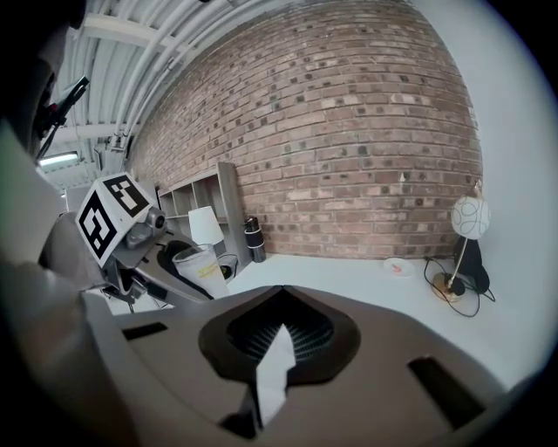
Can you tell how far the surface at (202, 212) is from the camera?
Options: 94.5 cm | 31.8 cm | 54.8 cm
54.8 cm
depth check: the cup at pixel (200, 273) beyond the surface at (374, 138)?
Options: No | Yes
No
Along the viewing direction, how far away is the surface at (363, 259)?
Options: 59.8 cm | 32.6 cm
59.8 cm
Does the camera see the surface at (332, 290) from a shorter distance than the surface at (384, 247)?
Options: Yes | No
Yes
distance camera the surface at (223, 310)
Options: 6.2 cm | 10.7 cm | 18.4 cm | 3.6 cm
6.2 cm
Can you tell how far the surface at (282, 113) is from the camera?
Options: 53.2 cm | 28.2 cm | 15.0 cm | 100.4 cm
53.2 cm
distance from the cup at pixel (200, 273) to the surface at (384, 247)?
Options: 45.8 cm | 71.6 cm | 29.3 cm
71.6 cm
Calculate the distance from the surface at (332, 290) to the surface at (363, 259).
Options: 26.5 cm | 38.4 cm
26.5 cm
